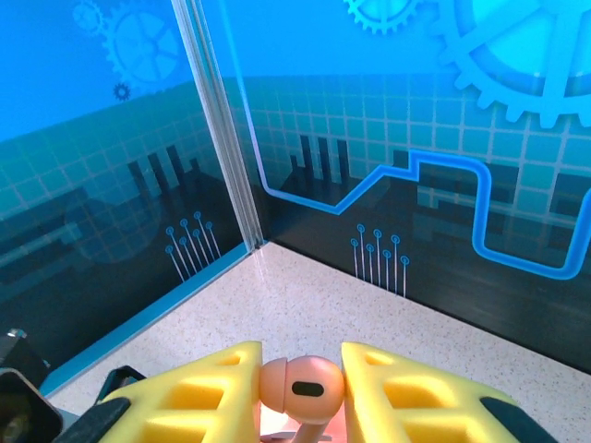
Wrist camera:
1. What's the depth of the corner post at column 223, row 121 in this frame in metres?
0.798
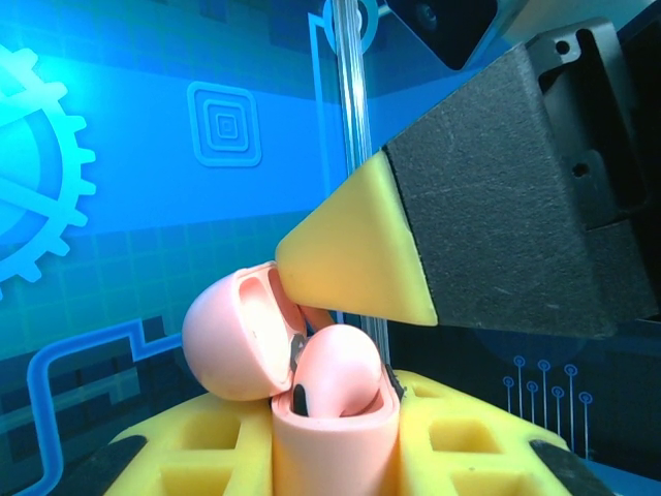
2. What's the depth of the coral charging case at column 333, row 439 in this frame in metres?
0.061
